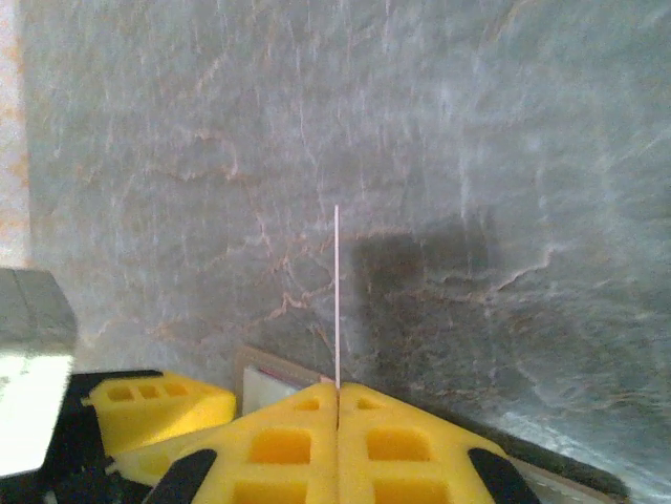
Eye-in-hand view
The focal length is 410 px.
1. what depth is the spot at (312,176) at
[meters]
0.159 m.
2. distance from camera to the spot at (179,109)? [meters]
0.223 m.
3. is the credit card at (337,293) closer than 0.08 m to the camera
No.
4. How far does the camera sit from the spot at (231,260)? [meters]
0.201 m.
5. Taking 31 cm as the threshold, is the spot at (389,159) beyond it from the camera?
No.
